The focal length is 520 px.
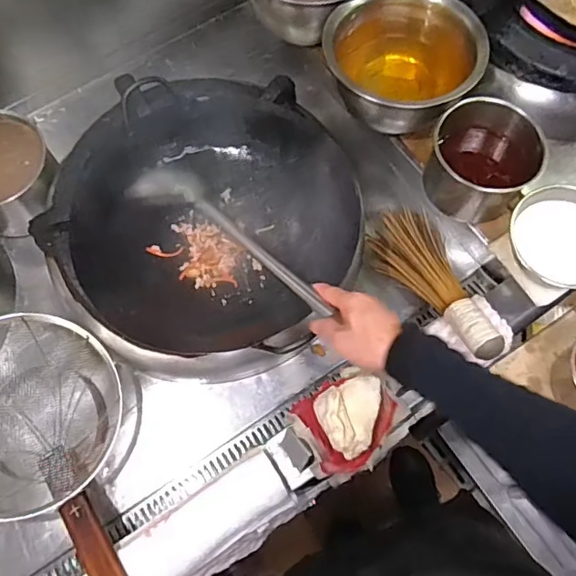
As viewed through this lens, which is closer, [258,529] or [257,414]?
[258,529]

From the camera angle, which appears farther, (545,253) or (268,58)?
(268,58)

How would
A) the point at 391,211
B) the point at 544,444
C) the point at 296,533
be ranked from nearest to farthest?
the point at 544,444
the point at 391,211
the point at 296,533

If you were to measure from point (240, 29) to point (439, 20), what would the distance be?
444mm

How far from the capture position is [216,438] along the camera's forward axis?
0.843m

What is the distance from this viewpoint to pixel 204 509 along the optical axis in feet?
2.362

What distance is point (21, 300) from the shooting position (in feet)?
3.071

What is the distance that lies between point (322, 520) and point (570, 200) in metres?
1.125

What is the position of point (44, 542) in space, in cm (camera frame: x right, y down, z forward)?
(-37.1, 38.7, 78.7)

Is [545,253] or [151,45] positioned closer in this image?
[545,253]

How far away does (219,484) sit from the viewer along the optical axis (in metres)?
0.733

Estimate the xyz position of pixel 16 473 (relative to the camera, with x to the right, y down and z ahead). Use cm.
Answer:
(-42.6, 29.1, 81.3)

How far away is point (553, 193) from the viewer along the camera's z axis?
31.87 inches

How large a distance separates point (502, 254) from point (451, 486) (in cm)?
81.0

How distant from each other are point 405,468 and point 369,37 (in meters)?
1.104

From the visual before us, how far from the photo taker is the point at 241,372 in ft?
2.822

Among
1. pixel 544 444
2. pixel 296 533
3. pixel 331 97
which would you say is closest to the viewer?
pixel 544 444

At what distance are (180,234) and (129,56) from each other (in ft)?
1.639

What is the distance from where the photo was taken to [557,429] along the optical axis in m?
0.469

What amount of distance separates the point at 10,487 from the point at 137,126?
0.605 meters

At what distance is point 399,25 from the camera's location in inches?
36.01

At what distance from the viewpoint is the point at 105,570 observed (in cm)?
67.8

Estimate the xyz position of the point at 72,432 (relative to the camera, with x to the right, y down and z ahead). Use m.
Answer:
(-0.342, 0.229, 0.822)
